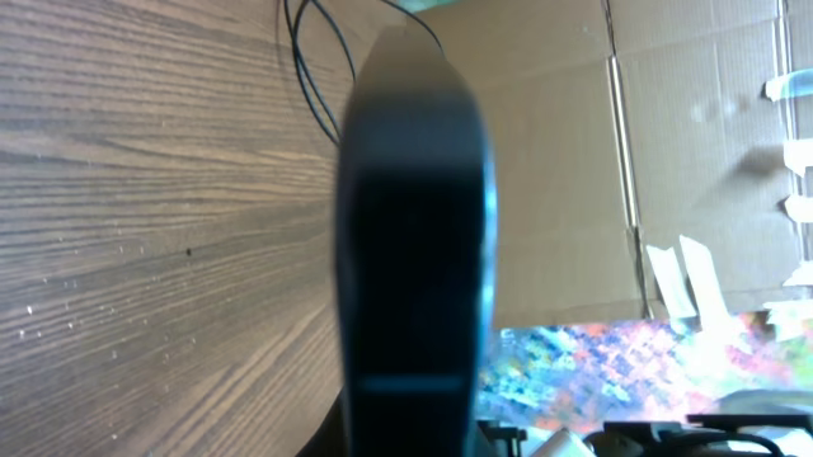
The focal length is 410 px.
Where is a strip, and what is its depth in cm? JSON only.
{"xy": [662, 258], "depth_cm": 91.8}
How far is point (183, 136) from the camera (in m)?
0.291
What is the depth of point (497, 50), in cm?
94.3
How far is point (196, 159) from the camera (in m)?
0.300
